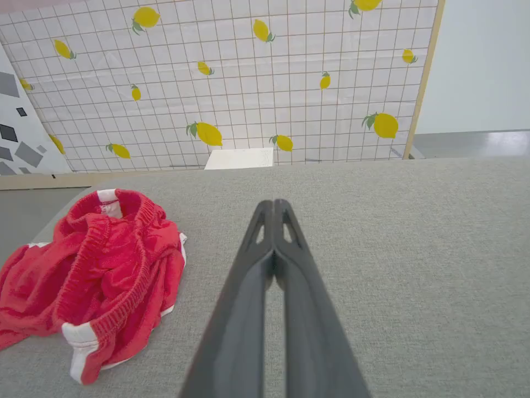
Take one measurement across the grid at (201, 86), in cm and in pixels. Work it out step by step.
True size ≈ 121.2 cm
Edges: (33, 86), (418, 86)
Apparent size = 418 - 33 = 385 px
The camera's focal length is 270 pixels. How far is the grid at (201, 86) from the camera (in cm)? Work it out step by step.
Distance = focal length * true size / apparent size = 270 * 121.2 / 385 = 85.0 cm
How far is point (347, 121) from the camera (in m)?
0.89
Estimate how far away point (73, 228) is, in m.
0.25
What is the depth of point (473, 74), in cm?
94.1
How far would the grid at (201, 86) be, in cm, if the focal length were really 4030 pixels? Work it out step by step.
Distance = focal length * true size / apparent size = 4030 * 121.2 / 385 = 1268.7 cm
